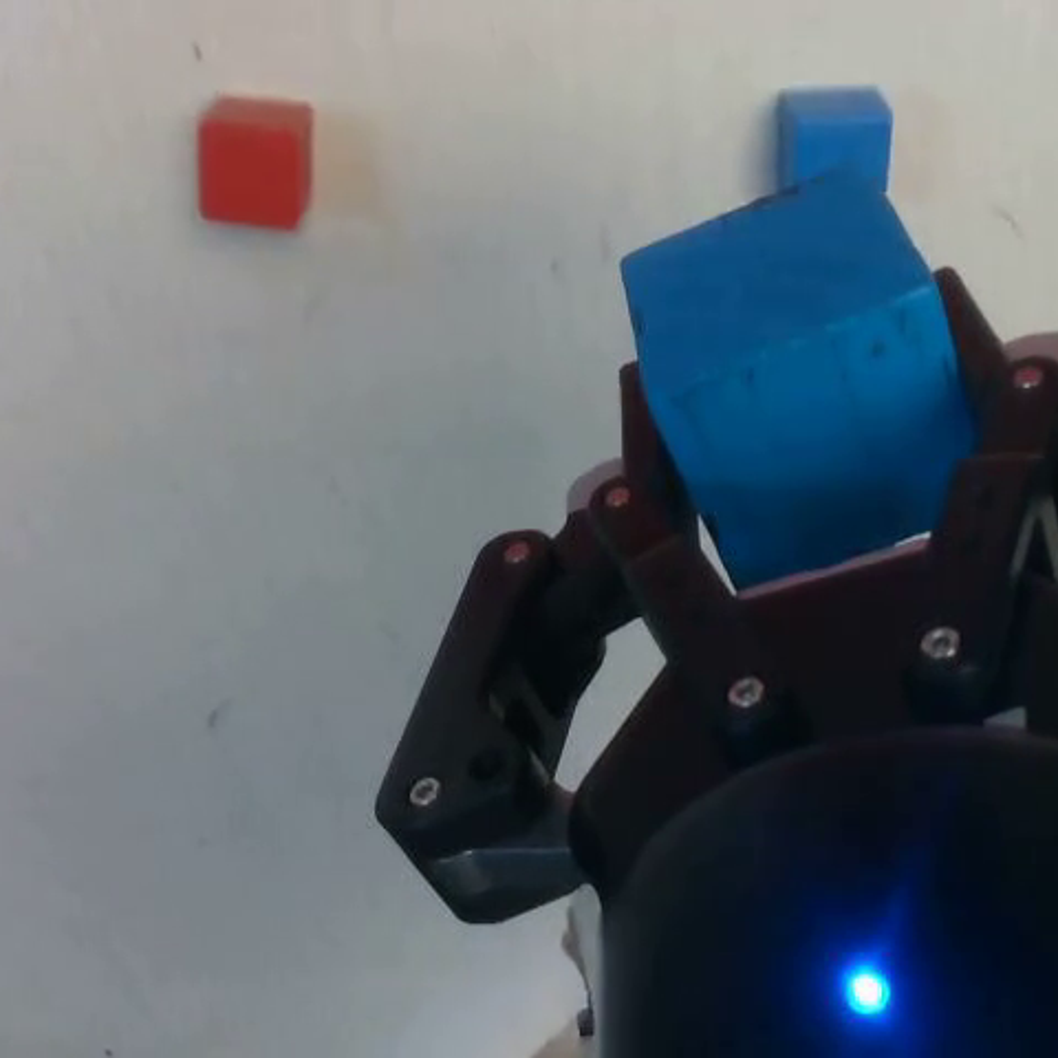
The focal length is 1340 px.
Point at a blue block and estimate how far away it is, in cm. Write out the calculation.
Location: (829, 126)
Opposite edges: (779, 139), (889, 139)
Size in pixels = 889 - 779 = 110 px
Physical size ≈ 3.3 cm
Distance from the camera = focal length × physical size / size in pixels = 1340 × 3.3 / 110 = 40.2 cm
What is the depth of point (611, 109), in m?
0.41
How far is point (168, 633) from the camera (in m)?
0.50
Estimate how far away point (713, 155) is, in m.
0.42
